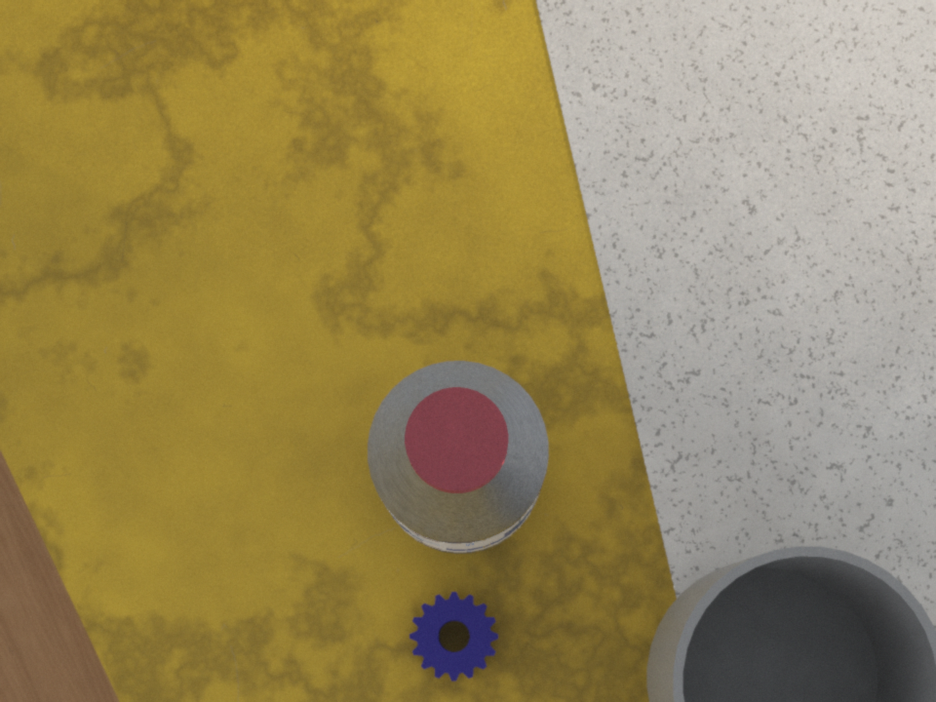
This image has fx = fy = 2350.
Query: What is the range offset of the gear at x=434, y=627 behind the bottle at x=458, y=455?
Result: 11.3 centimetres
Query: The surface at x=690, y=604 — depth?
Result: 72.3 centimetres
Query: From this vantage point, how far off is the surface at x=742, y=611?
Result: 80.4 centimetres
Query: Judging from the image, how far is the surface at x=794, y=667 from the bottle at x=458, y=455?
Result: 18.5 centimetres
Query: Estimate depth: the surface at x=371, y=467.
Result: 71.9 centimetres
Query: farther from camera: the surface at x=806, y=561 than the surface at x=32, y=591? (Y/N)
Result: N
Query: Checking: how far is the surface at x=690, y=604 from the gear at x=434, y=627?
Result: 10.6 centimetres
